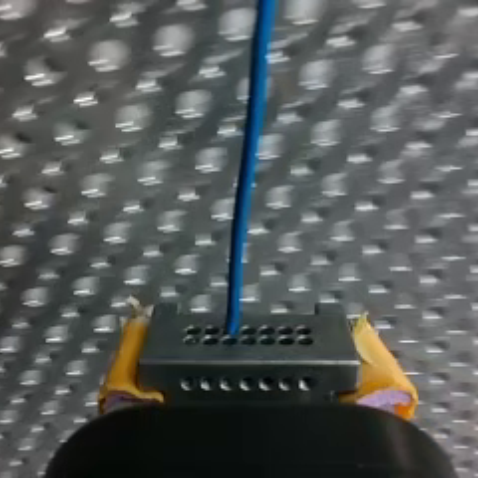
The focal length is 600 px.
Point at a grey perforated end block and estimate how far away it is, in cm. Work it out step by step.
Position in the image: (289, 357)
Opposite edges: (142, 353), (355, 353)
Apparent span = 355 - 142 = 213 px
Actual span ≈ 3.9 cm
Distance from the camera = focal length * actual span / apparent span = 600 * 3.9 / 213 = 11.0 cm
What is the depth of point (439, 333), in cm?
25.3
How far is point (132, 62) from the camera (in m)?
0.180
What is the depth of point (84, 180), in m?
0.201
